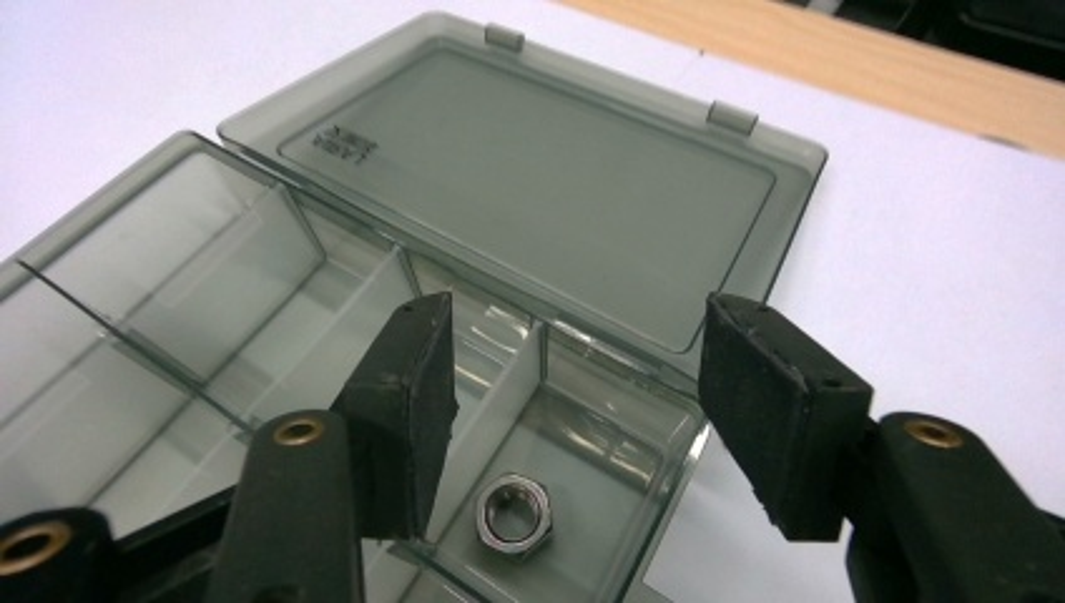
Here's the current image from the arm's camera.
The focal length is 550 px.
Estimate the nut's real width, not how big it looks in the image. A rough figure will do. 21 mm.
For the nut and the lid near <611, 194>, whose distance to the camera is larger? The lid.
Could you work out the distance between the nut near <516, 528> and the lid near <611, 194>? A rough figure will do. 130 mm.
